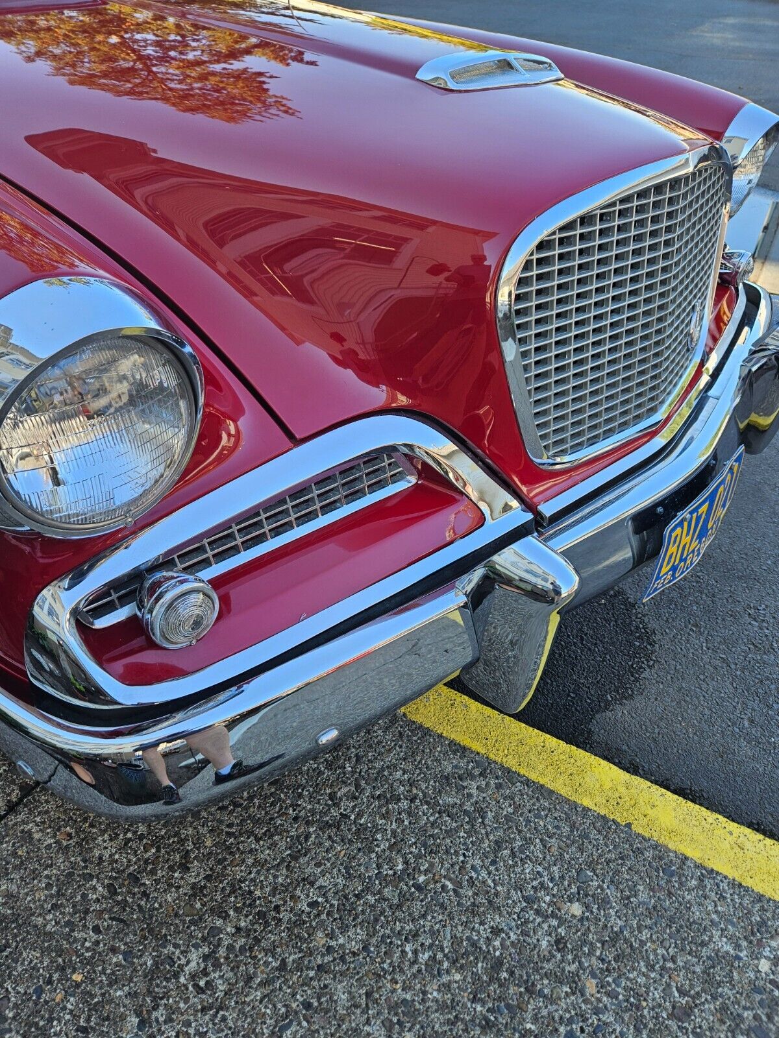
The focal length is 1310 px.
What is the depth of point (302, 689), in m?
1.524
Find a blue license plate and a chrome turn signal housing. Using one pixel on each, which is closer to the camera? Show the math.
Blue license plate: at (695, 529), depth ≈ 193.0 cm
Chrome turn signal housing: at (176, 608), depth ≈ 144.0 cm
Depths: 144.0 < 193.0
Closer: chrome turn signal housing
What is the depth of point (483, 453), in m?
1.713
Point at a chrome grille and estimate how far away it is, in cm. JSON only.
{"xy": [266, 529], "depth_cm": 153.7}
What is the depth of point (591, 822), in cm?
189.5
